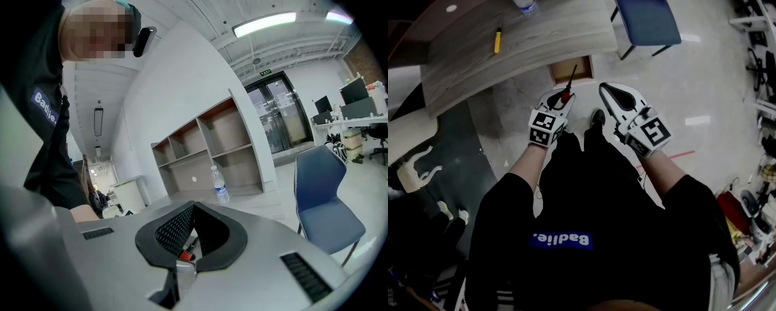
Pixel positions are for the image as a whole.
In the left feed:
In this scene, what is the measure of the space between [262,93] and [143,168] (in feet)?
12.417

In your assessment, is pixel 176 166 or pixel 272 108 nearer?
pixel 176 166

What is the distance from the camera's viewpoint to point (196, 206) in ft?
0.321

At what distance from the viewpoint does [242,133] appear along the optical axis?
0.534m

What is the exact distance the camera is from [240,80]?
6.758 feet

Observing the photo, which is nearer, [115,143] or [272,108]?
[272,108]

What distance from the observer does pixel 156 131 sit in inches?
39.95

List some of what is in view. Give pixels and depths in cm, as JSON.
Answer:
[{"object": "shelves", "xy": [212, 148], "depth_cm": 59.8}]

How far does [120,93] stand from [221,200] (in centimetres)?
255.3

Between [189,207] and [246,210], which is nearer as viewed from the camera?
[189,207]

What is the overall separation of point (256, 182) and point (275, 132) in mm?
2814

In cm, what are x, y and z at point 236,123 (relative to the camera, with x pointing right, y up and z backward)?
(26.6, 21.5, -54.5)

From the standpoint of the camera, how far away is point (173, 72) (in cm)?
72.9

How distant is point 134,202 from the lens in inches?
41.38

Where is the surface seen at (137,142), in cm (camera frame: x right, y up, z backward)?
(-95.1, 23.9, -136.3)

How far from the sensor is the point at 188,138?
786mm

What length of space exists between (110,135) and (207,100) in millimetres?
3657

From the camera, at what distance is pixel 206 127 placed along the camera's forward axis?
0.625m
